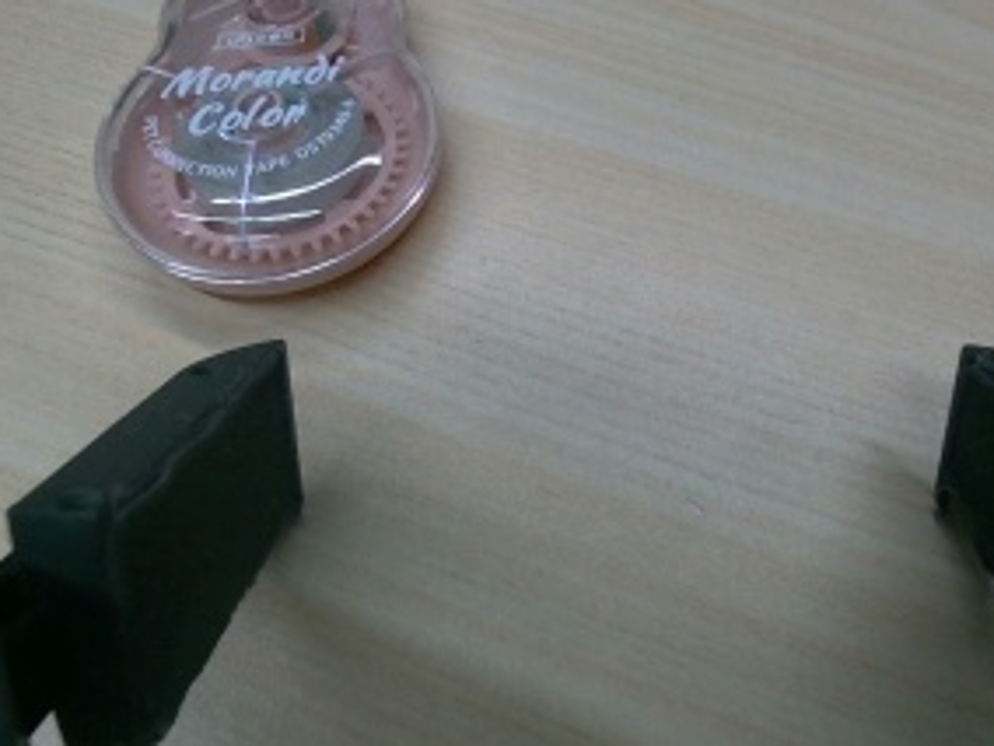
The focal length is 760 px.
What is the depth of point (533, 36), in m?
0.143
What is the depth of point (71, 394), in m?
0.108
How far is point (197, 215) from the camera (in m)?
0.109
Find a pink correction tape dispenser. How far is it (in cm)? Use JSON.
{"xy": [267, 159], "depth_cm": 10.8}
